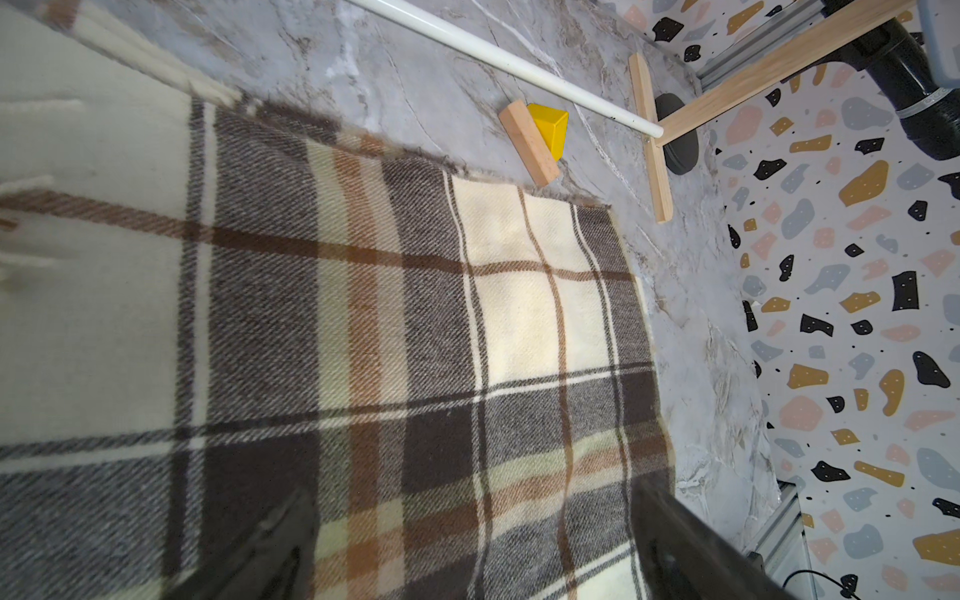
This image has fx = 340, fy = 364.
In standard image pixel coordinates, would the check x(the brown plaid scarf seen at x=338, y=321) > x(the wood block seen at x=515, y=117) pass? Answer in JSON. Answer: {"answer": "no"}
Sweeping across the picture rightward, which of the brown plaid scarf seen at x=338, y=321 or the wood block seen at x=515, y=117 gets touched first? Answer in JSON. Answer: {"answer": "the brown plaid scarf"}
